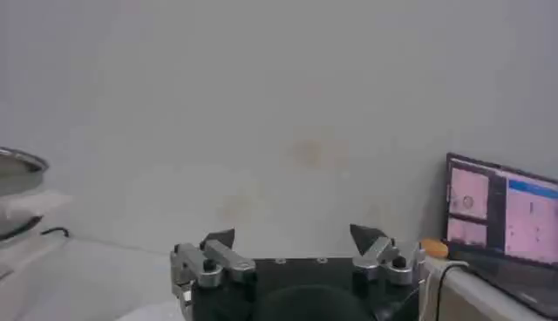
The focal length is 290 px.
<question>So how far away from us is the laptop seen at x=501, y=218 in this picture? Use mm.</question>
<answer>The laptop seen at x=501, y=218 sits about 714 millimeters away.</answer>
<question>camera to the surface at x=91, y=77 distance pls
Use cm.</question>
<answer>Estimated at 64.4 centimeters.</answer>
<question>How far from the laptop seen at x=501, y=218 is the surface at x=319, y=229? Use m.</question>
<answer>My estimate is 0.456 meters.</answer>
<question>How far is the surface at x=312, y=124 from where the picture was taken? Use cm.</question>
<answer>Looks like 70.0 centimeters.</answer>
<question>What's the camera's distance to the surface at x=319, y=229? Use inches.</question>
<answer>I'd say 28.9 inches.</answer>
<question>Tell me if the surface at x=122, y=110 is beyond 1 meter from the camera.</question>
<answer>no</answer>
